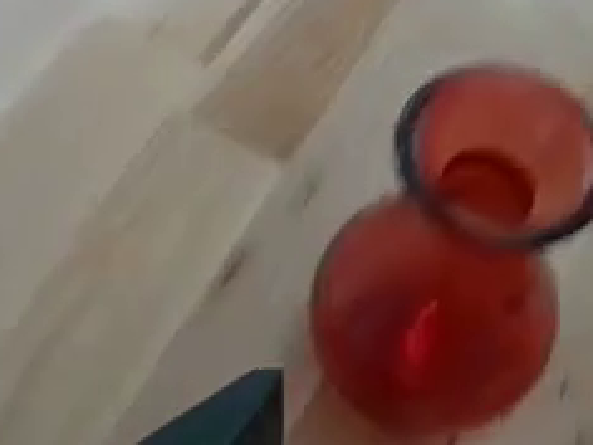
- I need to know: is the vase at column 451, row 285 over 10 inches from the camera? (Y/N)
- N.
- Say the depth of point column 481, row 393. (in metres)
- The camera is 0.201 metres from point column 481, row 393.
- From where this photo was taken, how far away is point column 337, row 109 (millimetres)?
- I'd say 287 millimetres.
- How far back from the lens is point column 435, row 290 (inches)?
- The camera is 7.2 inches from point column 435, row 290.
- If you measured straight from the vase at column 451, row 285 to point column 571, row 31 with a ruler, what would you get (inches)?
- The distance is about 6.8 inches.
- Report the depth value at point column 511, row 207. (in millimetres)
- Looks like 164 millimetres.
